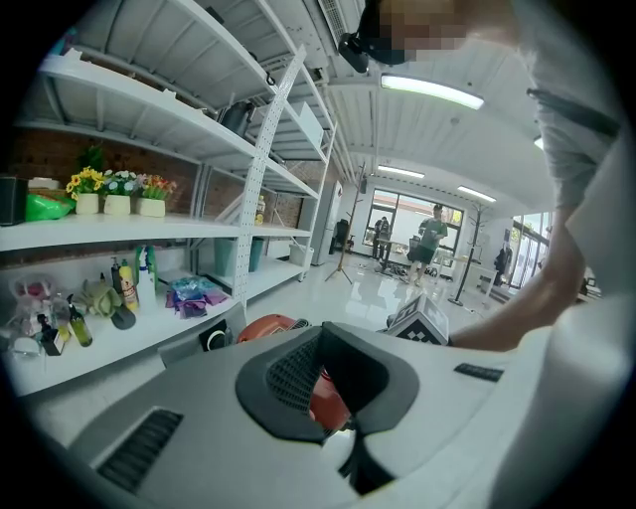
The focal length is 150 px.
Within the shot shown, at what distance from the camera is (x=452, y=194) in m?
4.145

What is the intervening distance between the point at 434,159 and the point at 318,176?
2.798 meters

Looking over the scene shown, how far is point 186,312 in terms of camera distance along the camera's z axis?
21.60 inches

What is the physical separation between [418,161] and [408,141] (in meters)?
0.591

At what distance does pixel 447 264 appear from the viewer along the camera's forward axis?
4.717m

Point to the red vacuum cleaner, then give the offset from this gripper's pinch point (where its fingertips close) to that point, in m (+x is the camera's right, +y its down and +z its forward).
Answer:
(268, 324), offset (-0.141, 0.118, 0.238)

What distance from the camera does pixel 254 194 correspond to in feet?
2.459

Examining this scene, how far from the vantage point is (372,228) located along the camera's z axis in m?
5.036

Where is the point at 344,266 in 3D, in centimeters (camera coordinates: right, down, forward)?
(46.7, 21.4, 307.2)

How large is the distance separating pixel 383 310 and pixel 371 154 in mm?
3455

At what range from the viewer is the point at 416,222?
473.2 cm

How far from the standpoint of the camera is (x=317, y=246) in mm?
2533

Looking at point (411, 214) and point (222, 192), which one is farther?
point (411, 214)

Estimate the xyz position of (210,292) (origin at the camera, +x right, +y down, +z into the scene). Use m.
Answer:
(-0.626, 0.203, 0.718)

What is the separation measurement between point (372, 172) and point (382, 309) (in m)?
4.548

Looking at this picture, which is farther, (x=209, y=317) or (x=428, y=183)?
(x=428, y=183)

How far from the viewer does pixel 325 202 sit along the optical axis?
2407 millimetres

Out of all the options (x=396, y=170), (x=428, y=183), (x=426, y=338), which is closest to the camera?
(x=426, y=338)
